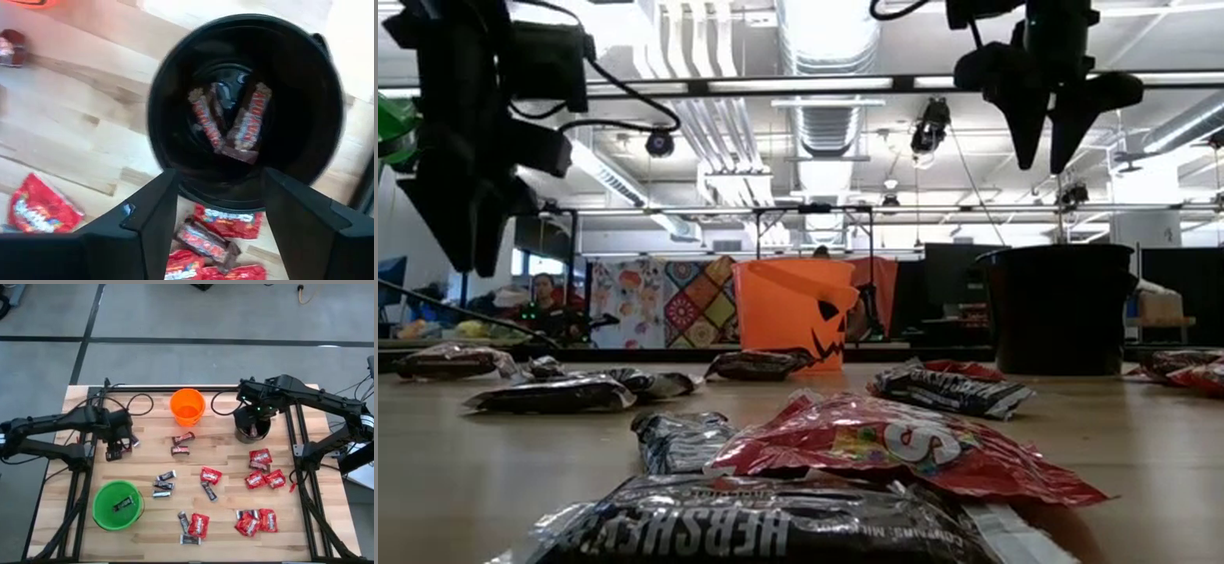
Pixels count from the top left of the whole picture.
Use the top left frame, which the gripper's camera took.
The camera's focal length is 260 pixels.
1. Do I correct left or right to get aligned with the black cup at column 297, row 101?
From what I can see, right.
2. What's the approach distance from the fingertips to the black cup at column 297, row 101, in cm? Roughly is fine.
14 centimeters.
